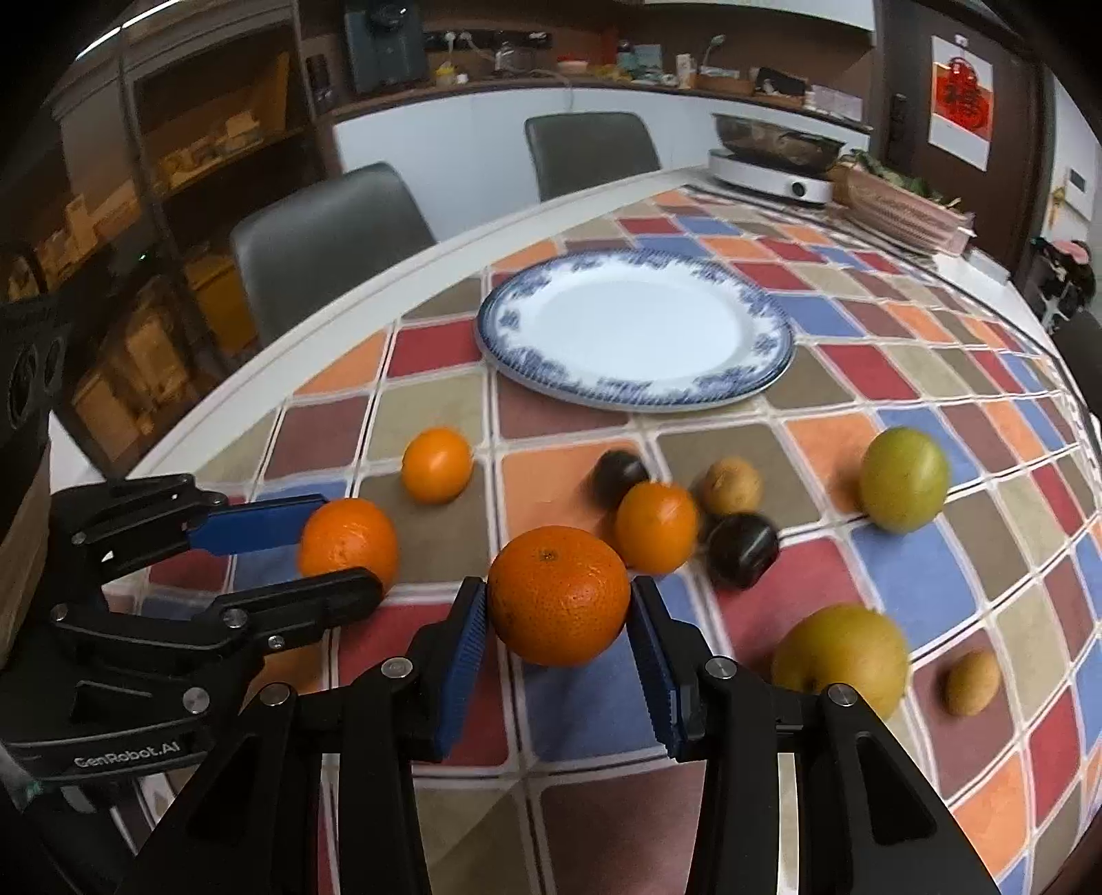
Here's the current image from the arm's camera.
To have a horizontal scan of the image reach the orange located at (x=560, y=588) only after the green fruit located at (x=904, y=467), should it begin at the left or right edge? right
If the robot turned its wrist camera as little as possible so that the green fruit located at (x=904, y=467) ended up dead centre, would it turn right or left? right
